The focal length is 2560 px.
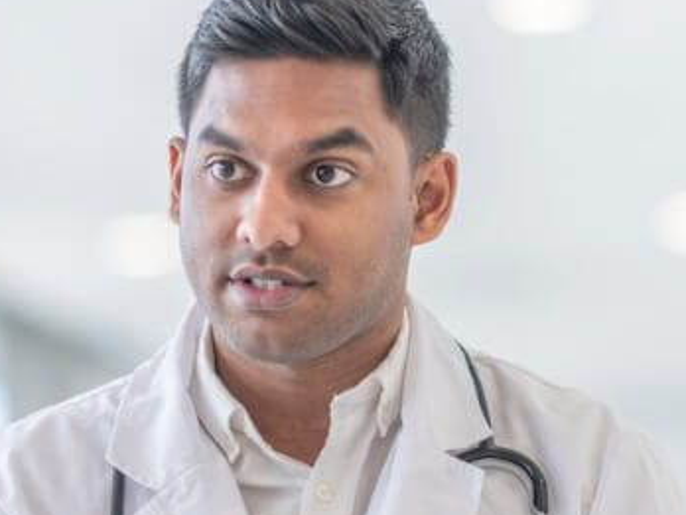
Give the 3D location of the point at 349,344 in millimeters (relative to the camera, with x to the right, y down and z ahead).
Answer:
(6, 75, 2225)

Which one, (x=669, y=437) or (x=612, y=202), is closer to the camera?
(x=612, y=202)

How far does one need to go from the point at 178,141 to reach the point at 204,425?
0.82 feet

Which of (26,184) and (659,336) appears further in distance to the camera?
(659,336)

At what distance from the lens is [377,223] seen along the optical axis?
2.14 m

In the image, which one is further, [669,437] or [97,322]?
[669,437]

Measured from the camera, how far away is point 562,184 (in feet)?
37.0

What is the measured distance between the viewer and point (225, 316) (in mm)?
2107

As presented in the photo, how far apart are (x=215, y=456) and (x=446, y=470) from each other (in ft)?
0.65

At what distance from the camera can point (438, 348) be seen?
229 cm

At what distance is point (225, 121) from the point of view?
2.10m

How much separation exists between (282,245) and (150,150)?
8632mm

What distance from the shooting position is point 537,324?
1487 centimetres

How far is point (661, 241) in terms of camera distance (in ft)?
41.3

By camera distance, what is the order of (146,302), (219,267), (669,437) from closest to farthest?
(219,267) < (146,302) < (669,437)

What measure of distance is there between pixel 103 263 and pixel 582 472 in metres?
10.7

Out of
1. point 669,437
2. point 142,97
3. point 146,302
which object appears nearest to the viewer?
point 142,97

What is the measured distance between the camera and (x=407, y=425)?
7.26 ft

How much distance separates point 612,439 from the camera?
2256mm

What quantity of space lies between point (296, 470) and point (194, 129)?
316 mm

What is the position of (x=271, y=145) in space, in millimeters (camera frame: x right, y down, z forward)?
(-59, -92, 2093)

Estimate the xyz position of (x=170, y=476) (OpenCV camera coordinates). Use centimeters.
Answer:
(-15, 19, 218)

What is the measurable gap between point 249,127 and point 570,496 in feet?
1.40
